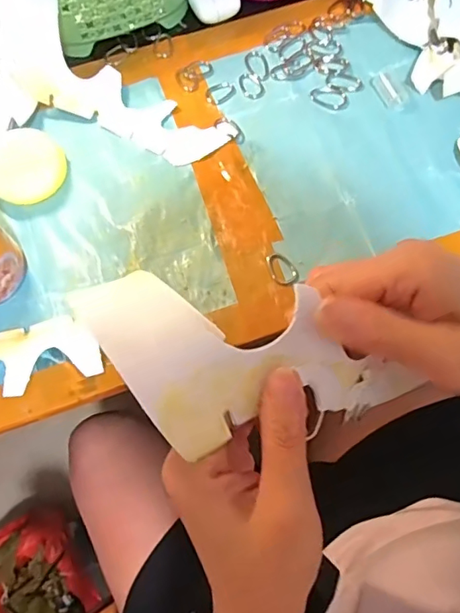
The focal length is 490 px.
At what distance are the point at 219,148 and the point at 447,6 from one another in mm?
249

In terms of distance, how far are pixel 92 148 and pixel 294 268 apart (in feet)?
0.703

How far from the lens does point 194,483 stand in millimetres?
207

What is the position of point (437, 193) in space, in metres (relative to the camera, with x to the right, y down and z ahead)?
(0.178, -0.097, 0.422)

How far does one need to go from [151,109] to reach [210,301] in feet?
0.638

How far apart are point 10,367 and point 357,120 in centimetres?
36.7

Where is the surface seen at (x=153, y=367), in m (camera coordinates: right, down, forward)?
(-0.031, 0.025, 0.202)

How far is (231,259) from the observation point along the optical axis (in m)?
0.408

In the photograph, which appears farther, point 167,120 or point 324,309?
point 167,120

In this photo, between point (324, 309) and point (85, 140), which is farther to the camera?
point (85, 140)

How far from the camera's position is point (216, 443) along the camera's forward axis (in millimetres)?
209

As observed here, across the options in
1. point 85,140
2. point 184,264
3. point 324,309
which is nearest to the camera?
point 324,309

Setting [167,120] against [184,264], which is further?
[167,120]

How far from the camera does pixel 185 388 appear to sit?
0.205 m

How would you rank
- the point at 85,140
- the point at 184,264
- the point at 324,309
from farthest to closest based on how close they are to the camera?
the point at 85,140
the point at 184,264
the point at 324,309

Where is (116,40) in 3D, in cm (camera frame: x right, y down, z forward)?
(-11.1, -26.0, 47.7)

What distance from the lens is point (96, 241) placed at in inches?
16.35

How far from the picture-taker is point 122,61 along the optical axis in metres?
0.473

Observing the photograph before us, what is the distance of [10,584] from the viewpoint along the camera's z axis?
2.951ft

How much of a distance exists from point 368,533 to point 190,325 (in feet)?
1.069

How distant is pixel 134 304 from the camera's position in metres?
0.206

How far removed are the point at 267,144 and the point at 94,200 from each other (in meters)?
0.160

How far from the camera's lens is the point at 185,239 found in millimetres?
415
